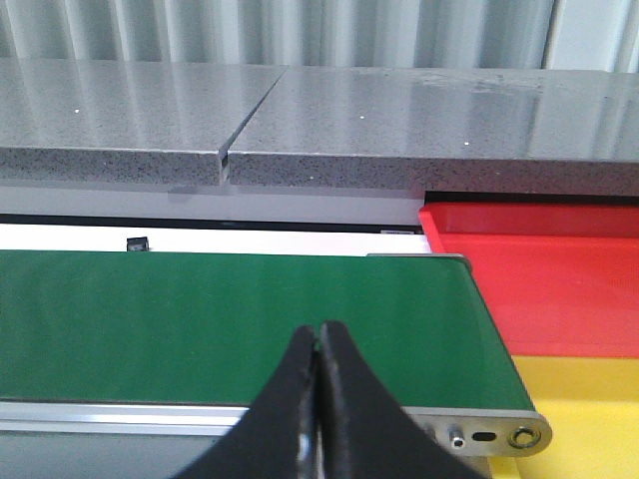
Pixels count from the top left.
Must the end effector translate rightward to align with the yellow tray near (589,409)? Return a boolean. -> true
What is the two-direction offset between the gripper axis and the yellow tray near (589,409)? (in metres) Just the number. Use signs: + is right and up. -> 0.176, -0.157
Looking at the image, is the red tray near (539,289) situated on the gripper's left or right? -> right
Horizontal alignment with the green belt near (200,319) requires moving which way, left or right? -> left
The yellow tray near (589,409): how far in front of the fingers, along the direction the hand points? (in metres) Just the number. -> 0.169
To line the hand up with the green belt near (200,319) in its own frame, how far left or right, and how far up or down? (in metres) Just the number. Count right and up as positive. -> -0.077, -0.091
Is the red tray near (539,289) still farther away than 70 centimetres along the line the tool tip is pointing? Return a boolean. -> false
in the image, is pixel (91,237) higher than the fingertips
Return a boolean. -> true
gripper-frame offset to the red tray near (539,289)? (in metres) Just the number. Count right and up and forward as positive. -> 0.202, -0.144, 0.313
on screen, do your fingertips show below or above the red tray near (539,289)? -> below
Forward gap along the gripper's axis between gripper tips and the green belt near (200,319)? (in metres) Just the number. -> 0.169
